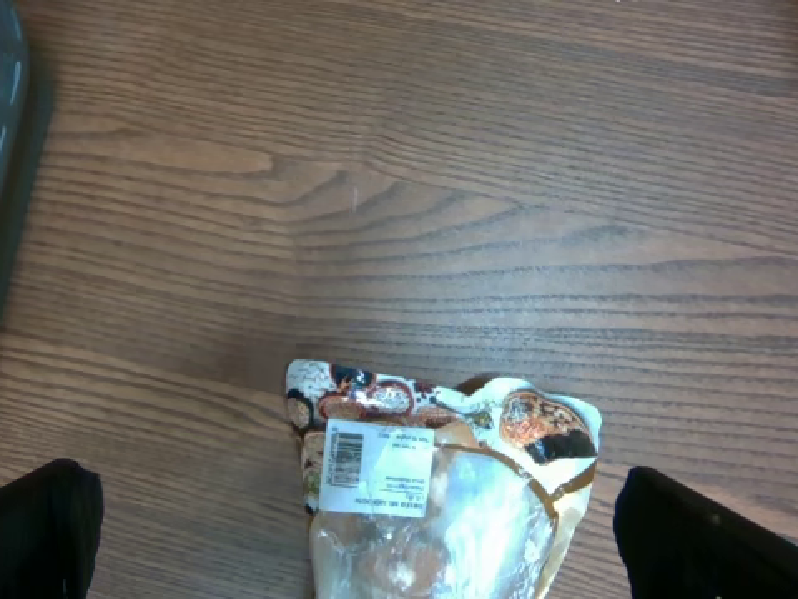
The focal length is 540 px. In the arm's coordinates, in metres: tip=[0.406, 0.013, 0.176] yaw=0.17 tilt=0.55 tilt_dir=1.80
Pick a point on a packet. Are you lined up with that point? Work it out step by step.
Packet: pixel (446, 473)
Where the gripper would land: (364, 406)
Error right in the picture ~ 0.038 m
Error up in the picture ~ -0.030 m
Picture right, in the arm's axes = (cos(yaw), sin(yaw)) = (cos(0.17), sin(0.17)) = (0.986, 0.169)
Picture up, in the arm's axes = (-sin(yaw), cos(yaw)) = (-0.169, 0.986)
Move = error right * picture right + error up * picture up = 0.038 * (0.986, 0.169) + (-0.030) * (-0.169, 0.986) = (0.043, -0.023) m
Goal = tip + move = (0.406, 0.013) + (0.043, -0.023) = (0.449, -0.010) m
Distance to move = sqrt(0.043**2 + (-0.023)**2) = 0.049 m
Lined up (within 0.02 m)? 0.049 >= 0.02, so no
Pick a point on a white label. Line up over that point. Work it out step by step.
White label: pixel (376, 455)
Where the gripper would land: (364, 406)
Error right in the picture ~ 0.005 m
Error up in the picture ~ -0.021 m
Picture right, in the arm's axes = (cos(yaw), sin(yaw)) = (cos(0.17), sin(0.17)) = (0.986, 0.169)
Picture up, in the arm's axes = (-sin(yaw), cos(yaw)) = (-0.169, 0.986)
Move = error right * picture right + error up * picture up = 0.005 * (0.986, 0.169) + (-0.021) * (-0.169, 0.986) = (0.008, -0.020) m
Goal = tip + move = (0.406, 0.013) + (0.008, -0.020) = (0.414, -0.007) m
Distance to move = sqrt(0.008**2 + (-0.020)**2) = 0.022 m
Lined up before moving (within 0.02 m)? 0.022 >= 0.02, so no
